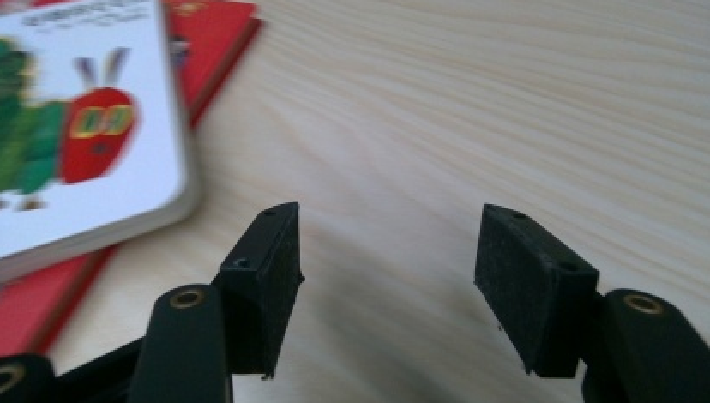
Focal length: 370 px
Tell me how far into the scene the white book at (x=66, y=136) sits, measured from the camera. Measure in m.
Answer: The white book at (x=66, y=136) sits about 0.128 m away.
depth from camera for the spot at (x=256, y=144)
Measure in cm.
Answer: The spot at (x=256, y=144) sits about 15.0 cm away.
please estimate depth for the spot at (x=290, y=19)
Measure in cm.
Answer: The depth is 18.7 cm.
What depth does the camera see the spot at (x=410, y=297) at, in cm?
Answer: It's 11.6 cm away.
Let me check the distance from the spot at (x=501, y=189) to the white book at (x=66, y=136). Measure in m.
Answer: Close to 0.154 m.
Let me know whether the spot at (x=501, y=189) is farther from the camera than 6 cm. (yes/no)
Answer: Yes.
